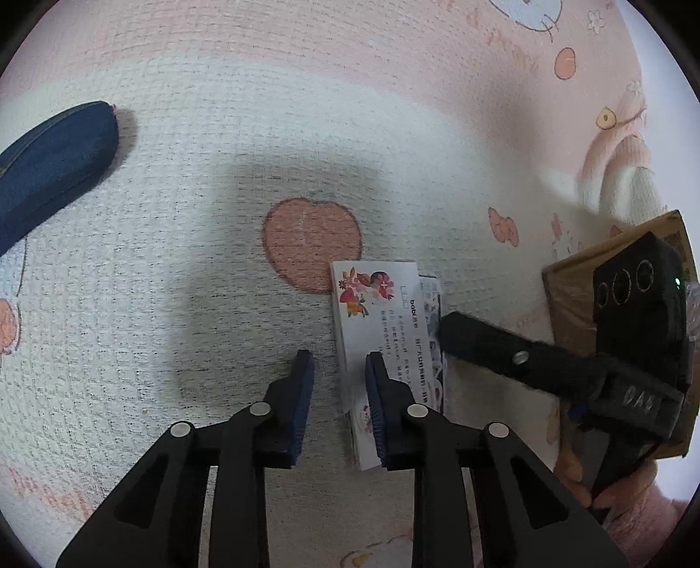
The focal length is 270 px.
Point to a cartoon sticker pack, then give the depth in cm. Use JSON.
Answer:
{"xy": [431, 302], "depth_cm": 15.9}

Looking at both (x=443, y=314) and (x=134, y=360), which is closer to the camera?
(x=134, y=360)

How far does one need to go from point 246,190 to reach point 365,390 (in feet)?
0.385

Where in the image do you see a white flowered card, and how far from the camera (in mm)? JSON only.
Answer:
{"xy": [381, 332], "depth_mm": 139}

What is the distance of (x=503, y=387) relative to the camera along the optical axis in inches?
7.03

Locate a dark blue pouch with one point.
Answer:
(48,175)

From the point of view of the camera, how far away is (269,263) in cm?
12.3

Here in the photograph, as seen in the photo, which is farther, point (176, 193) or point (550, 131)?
point (550, 131)

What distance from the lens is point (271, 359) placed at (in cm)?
11.6

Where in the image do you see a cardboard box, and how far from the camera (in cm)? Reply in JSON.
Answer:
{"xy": [569, 284], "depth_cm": 21.2}

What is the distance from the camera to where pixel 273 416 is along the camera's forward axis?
0.252ft

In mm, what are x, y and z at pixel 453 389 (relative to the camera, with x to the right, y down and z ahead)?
(69, 63, 156)

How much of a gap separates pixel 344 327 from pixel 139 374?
101 millimetres

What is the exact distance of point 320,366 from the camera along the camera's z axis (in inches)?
4.96

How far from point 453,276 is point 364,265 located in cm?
7.0

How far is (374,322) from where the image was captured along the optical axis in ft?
0.454

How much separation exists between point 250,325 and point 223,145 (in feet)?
0.320

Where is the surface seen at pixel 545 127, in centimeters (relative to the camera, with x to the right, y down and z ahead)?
(39.4, -32.5, 34.6)

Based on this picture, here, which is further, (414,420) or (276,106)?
(276,106)

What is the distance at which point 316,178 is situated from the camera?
140 millimetres

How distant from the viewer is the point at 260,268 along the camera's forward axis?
12.1 cm
